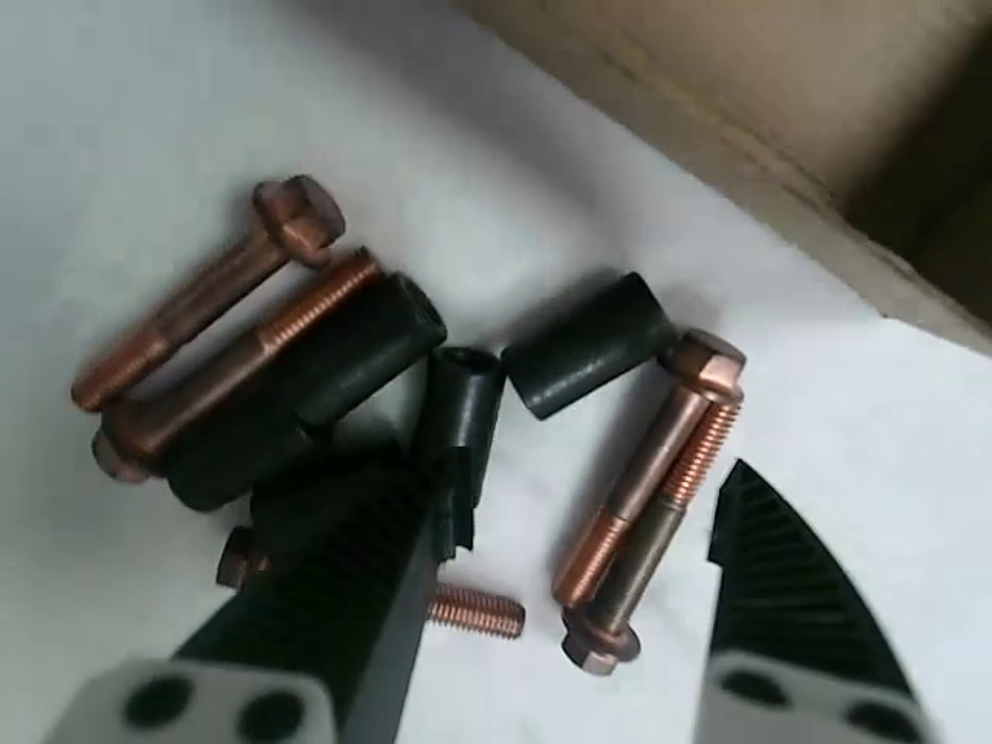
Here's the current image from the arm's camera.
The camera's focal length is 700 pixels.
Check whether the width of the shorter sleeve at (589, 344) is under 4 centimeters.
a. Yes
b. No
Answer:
a. Yes
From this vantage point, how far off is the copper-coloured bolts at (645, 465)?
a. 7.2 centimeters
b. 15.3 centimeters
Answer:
b. 15.3 centimeters
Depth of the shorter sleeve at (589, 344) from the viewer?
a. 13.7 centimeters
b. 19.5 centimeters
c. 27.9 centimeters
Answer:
a. 13.7 centimeters
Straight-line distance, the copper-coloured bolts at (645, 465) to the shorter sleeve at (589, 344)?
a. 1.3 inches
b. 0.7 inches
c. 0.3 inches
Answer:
a. 1.3 inches
